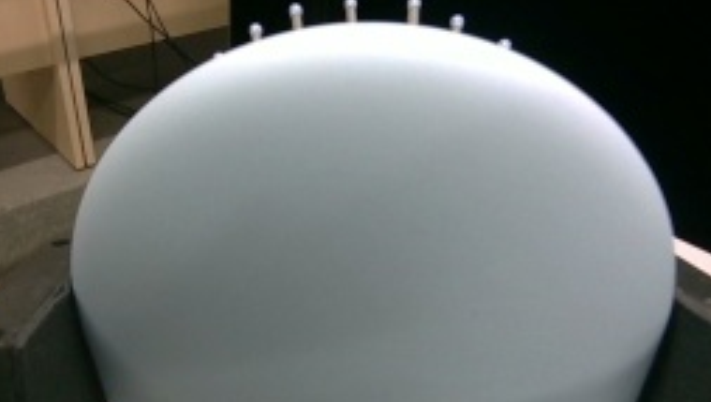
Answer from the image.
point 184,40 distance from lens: 83.3 in
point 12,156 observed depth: 69.1 in
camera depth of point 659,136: 40.5 in
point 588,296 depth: 2.9 in
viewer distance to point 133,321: 2.8 in
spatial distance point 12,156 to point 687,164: 68.0 in
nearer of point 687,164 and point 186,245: point 186,245
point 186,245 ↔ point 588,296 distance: 1.8 in
